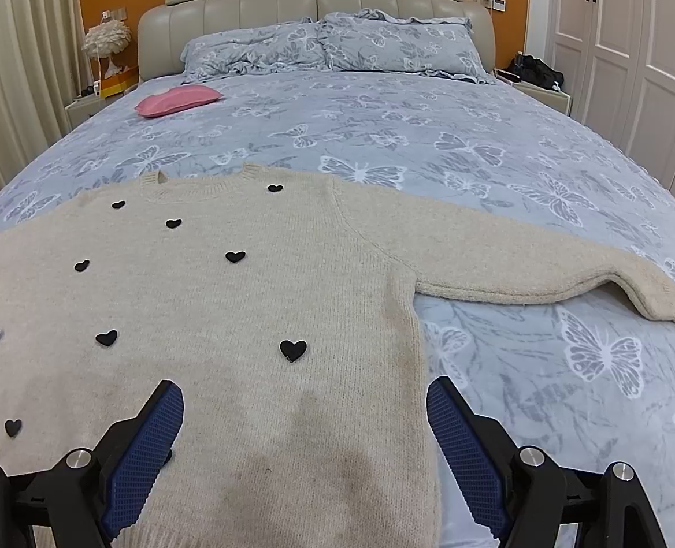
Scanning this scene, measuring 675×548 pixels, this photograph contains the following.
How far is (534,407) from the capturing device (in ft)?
0.758

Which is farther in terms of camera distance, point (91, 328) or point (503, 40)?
point (503, 40)

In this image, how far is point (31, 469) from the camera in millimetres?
160

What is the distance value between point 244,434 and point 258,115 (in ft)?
2.433

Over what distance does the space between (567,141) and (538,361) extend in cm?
80.4

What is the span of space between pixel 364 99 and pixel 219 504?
94.0 centimetres

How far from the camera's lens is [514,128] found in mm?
781

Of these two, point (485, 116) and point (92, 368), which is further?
point (485, 116)

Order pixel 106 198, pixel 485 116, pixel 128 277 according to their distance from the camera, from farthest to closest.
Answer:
pixel 485 116 > pixel 106 198 > pixel 128 277

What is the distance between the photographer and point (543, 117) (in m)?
0.935

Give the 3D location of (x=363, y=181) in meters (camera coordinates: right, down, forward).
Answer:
(0.038, -0.129, 0.490)

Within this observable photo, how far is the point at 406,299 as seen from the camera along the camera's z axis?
0.284 metres

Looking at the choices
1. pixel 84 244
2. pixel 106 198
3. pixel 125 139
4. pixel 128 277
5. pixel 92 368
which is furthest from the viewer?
pixel 125 139

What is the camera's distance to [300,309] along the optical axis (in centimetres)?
29.1

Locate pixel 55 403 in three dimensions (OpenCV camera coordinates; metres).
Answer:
(-0.222, 0.101, 0.205)

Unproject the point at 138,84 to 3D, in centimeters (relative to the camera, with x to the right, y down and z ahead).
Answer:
(-103.7, -104.6, 151.6)

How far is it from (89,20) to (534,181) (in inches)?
99.42

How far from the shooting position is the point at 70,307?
285mm

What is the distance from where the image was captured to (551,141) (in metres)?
0.744

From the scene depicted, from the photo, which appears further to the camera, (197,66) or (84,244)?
(197,66)

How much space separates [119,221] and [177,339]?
24.2 centimetres

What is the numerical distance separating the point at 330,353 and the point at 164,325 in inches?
5.59

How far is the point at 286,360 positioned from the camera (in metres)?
0.253
